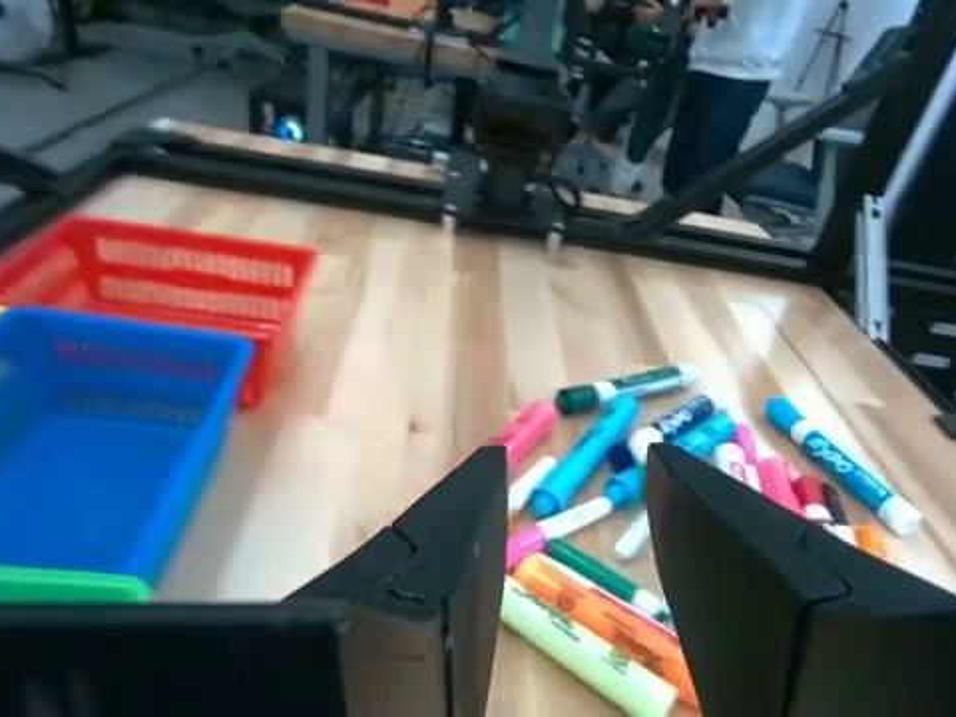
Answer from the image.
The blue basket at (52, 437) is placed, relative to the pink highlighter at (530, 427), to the left in this shot.
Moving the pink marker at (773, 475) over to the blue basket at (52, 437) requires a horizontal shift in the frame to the left.
